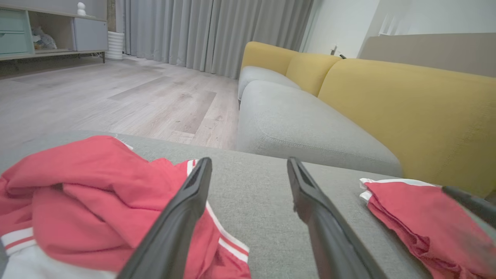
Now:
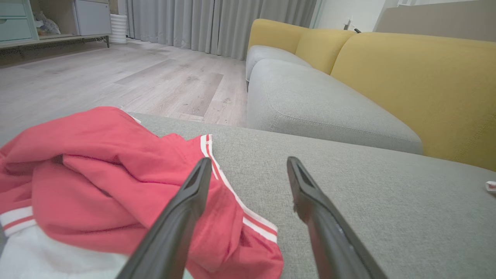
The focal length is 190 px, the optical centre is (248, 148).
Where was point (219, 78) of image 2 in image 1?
[212, 96]
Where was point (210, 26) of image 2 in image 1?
[205, 46]
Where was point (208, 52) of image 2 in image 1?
[203, 70]
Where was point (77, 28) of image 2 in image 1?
[74, 44]
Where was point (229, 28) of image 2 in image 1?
[224, 48]
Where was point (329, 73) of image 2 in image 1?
[316, 95]
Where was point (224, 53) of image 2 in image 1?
[218, 71]
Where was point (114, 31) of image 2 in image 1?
[111, 47]
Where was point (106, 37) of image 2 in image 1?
[102, 53]
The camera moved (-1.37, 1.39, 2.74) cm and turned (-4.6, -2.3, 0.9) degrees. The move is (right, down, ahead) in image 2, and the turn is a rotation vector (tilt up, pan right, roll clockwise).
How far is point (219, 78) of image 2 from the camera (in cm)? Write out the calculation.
Match in image 1: (212, 96)
Lens distortion: small
With the camera's turn undone = (212, 96) rotated by (4.6, 2.3, -0.9) degrees = (218, 80)
Disparity in y = 80 - 78 = 2 px, too small to triangulate
Depth by eye ≈ 197.4 cm
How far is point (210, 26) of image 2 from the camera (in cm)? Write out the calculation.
Match in image 1: (205, 46)
Lens distortion: small
With the camera's turn undone = (205, 46) rotated by (4.6, 2.3, -0.9) degrees = (209, 27)
Disparity in x = 209 - 210 = -1 px, too small to triangulate
Depth by eye ≈ 301.7 cm
